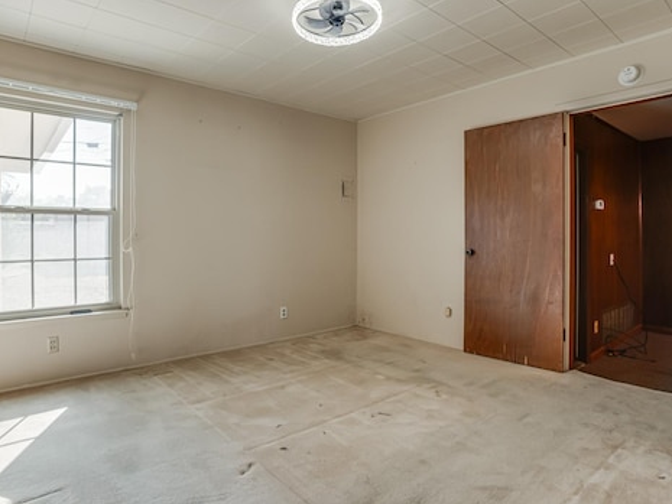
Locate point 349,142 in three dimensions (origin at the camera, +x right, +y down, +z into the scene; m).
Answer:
(0.16, -1.40, 5.52)

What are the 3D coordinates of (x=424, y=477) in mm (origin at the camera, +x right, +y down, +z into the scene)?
(428, 1107, 2219)

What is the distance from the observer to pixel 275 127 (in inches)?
188

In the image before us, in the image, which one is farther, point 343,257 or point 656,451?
point 343,257

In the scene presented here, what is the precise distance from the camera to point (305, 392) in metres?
3.32

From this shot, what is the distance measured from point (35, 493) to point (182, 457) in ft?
2.19

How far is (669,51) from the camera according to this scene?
128 inches

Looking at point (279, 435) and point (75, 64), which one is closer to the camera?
point (279, 435)

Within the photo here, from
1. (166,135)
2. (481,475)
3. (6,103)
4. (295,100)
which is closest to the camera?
(481,475)

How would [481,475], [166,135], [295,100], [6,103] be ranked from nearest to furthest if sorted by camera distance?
[481,475] → [6,103] → [166,135] → [295,100]

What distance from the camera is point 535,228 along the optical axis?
3978mm

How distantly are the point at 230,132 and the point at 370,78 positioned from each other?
150 cm

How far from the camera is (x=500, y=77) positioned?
4113 millimetres

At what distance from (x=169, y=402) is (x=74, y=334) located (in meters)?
1.11

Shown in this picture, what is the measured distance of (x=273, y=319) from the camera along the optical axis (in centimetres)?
483

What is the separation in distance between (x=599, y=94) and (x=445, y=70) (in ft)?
4.03

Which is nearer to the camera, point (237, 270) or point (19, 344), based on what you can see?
point (19, 344)

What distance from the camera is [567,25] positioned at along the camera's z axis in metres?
3.13

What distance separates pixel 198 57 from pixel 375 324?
3572 mm

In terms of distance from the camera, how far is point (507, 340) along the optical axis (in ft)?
13.8

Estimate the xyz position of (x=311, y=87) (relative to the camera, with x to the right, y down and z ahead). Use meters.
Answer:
(-0.25, -1.64, 4.27)

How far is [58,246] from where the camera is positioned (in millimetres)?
3438

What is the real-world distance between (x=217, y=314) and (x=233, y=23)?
2.67m
